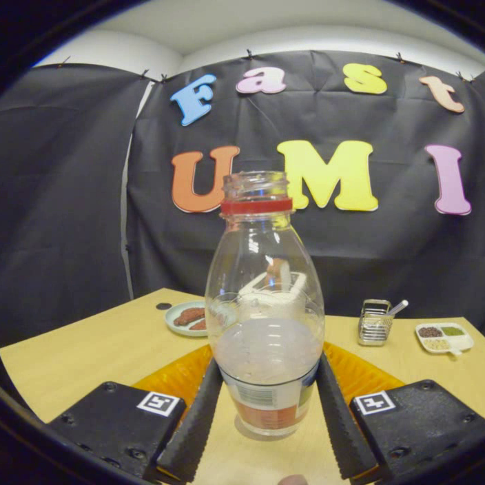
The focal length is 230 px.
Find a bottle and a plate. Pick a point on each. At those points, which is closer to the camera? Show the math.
Bottle: pixel (265, 311), depth ~ 9.2 cm
Plate: pixel (182, 329), depth ~ 50.5 cm
Comparison: 9.2 < 50.5
Answer: bottle
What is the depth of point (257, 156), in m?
0.765
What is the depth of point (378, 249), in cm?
64.4
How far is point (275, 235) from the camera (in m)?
0.094
